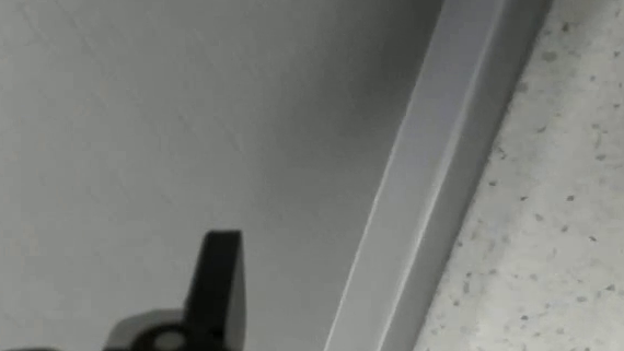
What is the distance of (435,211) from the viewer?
22.5 centimetres

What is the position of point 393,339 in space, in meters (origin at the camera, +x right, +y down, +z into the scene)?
(0.024, 0.049, 0.239)

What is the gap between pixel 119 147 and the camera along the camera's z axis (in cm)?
21.6

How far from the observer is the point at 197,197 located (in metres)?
0.226

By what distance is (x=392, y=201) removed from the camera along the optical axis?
232mm

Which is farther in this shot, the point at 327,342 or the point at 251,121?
the point at 327,342

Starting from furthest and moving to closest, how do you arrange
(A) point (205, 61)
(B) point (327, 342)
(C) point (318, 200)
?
(B) point (327, 342) > (C) point (318, 200) > (A) point (205, 61)

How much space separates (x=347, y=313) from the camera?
24.7 centimetres

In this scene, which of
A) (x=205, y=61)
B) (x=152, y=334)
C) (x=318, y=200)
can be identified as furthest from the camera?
(x=318, y=200)

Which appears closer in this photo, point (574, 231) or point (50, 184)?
point (50, 184)

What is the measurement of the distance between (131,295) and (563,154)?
135mm

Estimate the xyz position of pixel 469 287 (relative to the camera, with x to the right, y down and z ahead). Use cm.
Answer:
(5.0, 3.5, 25.4)

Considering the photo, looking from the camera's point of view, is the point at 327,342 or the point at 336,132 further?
the point at 327,342

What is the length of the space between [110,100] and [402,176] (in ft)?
0.274

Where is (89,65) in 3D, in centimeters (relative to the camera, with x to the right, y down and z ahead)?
(-5.8, -2.9, 20.6)

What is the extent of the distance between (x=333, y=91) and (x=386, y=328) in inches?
2.86

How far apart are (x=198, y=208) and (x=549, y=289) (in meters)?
0.117

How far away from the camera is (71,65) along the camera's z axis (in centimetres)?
20.6

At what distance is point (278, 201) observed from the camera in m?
0.230

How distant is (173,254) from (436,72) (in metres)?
0.091

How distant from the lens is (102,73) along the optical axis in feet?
0.681

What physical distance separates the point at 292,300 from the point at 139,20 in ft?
0.313

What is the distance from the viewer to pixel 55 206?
220 millimetres
